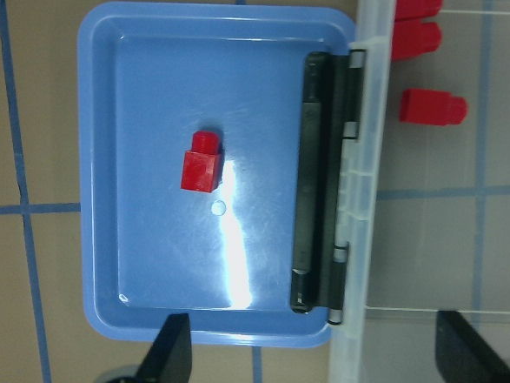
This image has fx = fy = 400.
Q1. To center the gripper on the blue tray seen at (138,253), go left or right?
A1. I'd say left.

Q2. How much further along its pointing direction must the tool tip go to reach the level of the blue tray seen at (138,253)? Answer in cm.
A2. 25.6 centimeters.

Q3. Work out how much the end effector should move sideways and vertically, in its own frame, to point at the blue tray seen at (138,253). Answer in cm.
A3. Shift 16.2 centimeters to the left and 5.3 centimeters down.

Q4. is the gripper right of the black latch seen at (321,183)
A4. no

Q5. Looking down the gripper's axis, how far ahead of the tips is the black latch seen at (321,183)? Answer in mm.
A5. That'd be 111 millimeters.

